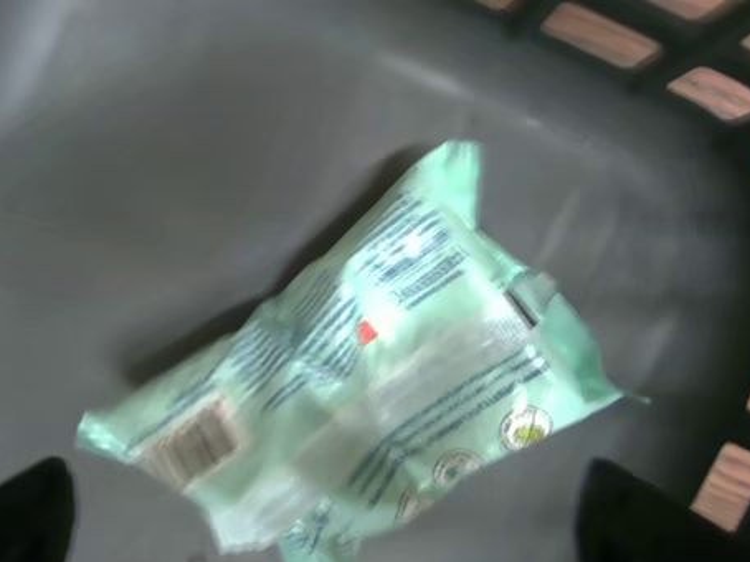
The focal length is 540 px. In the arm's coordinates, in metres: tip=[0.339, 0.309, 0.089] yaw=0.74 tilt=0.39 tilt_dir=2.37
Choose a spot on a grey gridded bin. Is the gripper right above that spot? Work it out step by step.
Grey gridded bin: at (156, 133)
Where the gripper would land: (316, 429)
Offset right in the image ≈ -0.049 m
Offset up in the image ≈ 0.078 m
Image right, in the arm's axes = (cos(yaw), sin(yaw)) = (cos(0.74), sin(0.74)) = (0.738, 0.674)
Image up, in the arm's axes = (-sin(yaw), cos(yaw)) = (-0.674, 0.738)
Move = offset right * image right + offset up * image up = -0.049 * (0.738, 0.674) + 0.078 * (-0.674, 0.738) = (-0.089, 0.025) m
Goal = tip + move = (0.339, 0.309) + (-0.089, 0.025) = (0.250, 0.334) m
Length of the move = sqrt((-0.089)^2 + 0.025^2) = 0.092 m
Lined up (within 0.02 m)? 0.092 >= 0.02, so no
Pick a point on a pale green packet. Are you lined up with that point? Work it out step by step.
Pale green packet: at (412, 364)
Where the gripper would land: (316, 429)
Offset right in the image ≈ 0.023 m
Offset up in the image ≈ 0.016 m
Image right, in the arm's axes = (cos(yaw), sin(yaw)) = (cos(0.74), sin(0.74)) = (0.738, 0.674)
Image up, in the arm's axes = (-sin(yaw), cos(yaw)) = (-0.674, 0.738)
Move = offset right * image right + offset up * image up = 0.023 * (0.738, 0.674) + 0.016 * (-0.674, 0.738) = (0.006, 0.027) m
Goal = tip + move = (0.339, 0.309) + (0.006, 0.027) = (0.345, 0.336) m
Length of the move = sqrt(0.006^2 + 0.027^2) = 0.028 m
Lined up (within 0.02 m)? 0.028 >= 0.02, so no
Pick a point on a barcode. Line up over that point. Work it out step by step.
Barcode: at (195, 447)
Where the gripper would land: (316, 429)
Offset right in the image ≈ -0.030 m
Offset up in the image ≈ -0.006 m
Image right, in the arm's axes = (cos(yaw), sin(yaw)) = (cos(0.74), sin(0.74)) = (0.738, 0.674)
Image up, in the arm's axes = (-sin(yaw), cos(yaw)) = (-0.674, 0.738)
Move = offset right * image right + offset up * image up = -0.030 * (0.738, 0.674) + (-0.006) * (-0.674, 0.738) = (-0.018, -0.025) m
Goal = tip + move = (0.339, 0.309) + (-0.018, -0.025) = (0.321, 0.284) m
Length of the move = sqrt((-0.018)^2 + (-0.025)^2) = 0.031 m
Lined up to begin with (within 0.02 m)? 0.031 >= 0.02, so no
